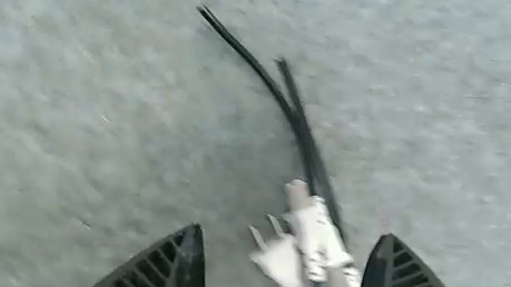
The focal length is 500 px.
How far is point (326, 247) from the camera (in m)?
0.28
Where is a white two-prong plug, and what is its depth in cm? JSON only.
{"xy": [276, 257], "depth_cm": 26.9}
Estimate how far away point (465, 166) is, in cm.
32.7
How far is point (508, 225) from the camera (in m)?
0.33
